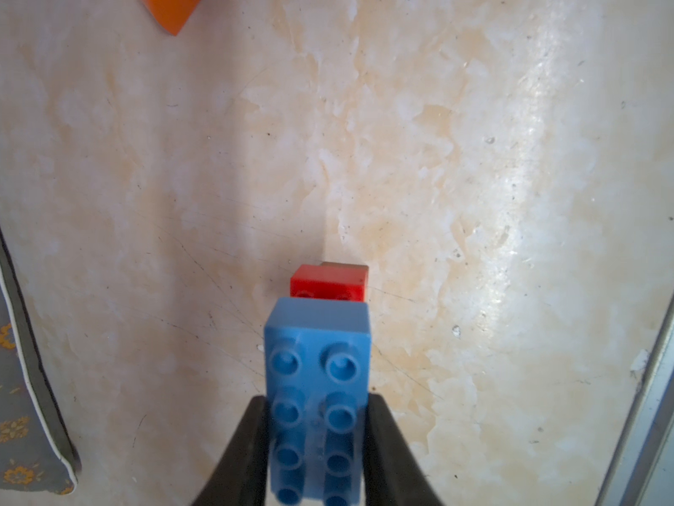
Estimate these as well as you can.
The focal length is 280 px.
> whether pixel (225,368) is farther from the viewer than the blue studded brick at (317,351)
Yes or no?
Yes
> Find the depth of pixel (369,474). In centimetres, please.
8.1 cm
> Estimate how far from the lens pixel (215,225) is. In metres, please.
0.201 m
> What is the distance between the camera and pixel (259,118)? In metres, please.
0.180 m
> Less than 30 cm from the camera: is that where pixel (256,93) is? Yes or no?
Yes
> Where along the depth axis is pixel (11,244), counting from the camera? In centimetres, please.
23.3 cm
